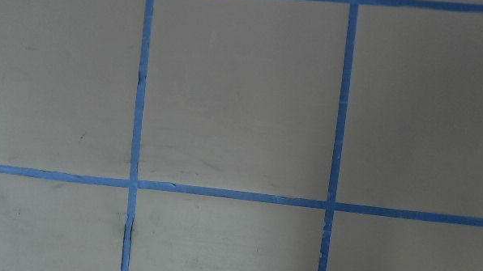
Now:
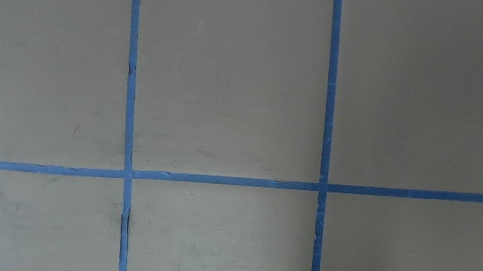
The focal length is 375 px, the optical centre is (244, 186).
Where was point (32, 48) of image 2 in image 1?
[41, 53]
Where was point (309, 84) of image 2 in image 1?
[320, 101]
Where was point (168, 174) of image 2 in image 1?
[173, 185]
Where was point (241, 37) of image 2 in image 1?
[253, 51]
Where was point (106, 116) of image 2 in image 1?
[114, 124]
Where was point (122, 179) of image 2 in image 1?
[127, 189]
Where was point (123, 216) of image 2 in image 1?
[126, 226]
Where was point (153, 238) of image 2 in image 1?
[156, 249]
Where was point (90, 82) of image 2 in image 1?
[99, 89]
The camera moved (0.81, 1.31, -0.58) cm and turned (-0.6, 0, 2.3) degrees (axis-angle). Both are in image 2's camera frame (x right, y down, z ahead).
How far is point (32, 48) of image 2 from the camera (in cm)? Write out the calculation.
In image 1: (41, 53)
Lens distortion: small
Corrected for the turn = (41, 53) rotated by (0.6, 0, -2.3) degrees = (35, 57)
Parallax in y = 57 - 48 = 9 px, too small to triangulate
Estimated depth ≈ 46.8 cm
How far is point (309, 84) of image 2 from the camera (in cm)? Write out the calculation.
In image 1: (320, 101)
Lens distortion: small
Corrected for the turn = (320, 101) rotated by (0.6, 0, -2.3) degrees = (317, 94)
Parallax in y = 94 - 84 = 10 px
Pixels from centre = 94 - 186 = -92 px
Depth = (focal length × move down - pixels from centre × move ahead) / parallax = (375 × 1.31 - (-92) × (-0.58)) / 10 = (491.25 - 53.36) / 10 = 437.89 / 10 = 43.8 cm
